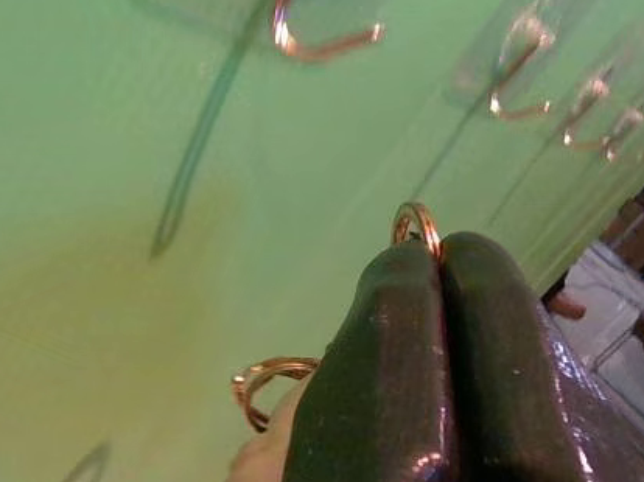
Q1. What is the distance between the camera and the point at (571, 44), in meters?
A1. Maybe 0.21 m.

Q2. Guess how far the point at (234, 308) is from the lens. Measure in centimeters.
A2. I'd say 19 cm.

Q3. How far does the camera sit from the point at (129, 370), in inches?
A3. That's 7 in.

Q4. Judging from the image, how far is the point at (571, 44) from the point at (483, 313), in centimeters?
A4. Approximately 17 cm.

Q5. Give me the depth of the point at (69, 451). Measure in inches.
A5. Around 7 in.

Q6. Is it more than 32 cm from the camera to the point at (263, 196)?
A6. no

